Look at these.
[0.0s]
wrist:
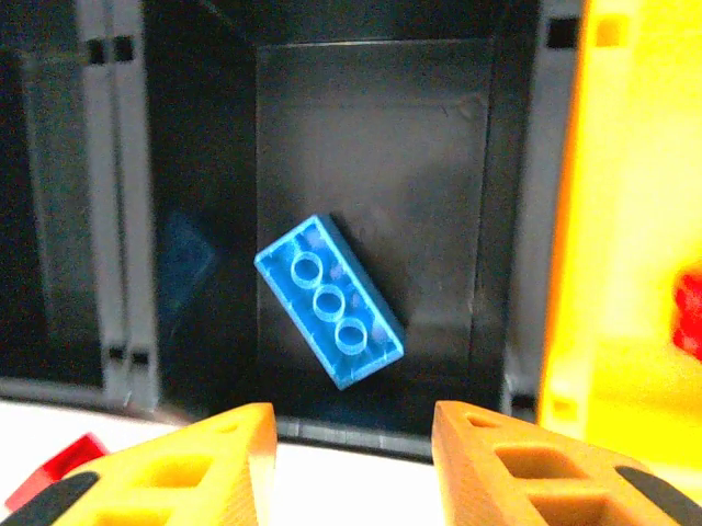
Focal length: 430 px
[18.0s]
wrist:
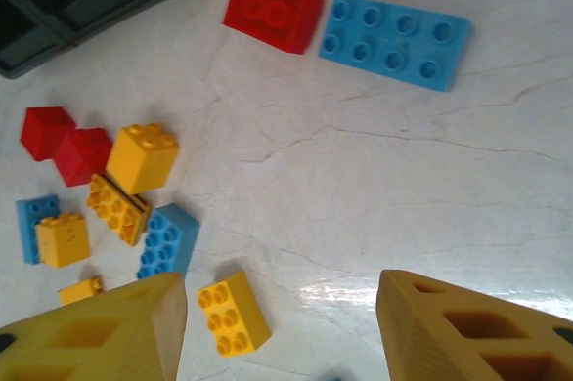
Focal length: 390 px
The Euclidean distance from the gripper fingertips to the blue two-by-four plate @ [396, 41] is 126 mm.
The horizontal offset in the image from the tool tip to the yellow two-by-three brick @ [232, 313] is 29 mm left.
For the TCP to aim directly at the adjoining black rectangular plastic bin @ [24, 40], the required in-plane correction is 207 mm left and 14 mm up.
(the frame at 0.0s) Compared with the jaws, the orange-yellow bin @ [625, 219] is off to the right.
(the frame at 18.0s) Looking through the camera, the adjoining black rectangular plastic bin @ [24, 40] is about 311 mm away.
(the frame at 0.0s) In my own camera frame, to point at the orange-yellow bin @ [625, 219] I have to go up.
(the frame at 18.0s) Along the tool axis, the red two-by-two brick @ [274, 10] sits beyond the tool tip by 147 mm.
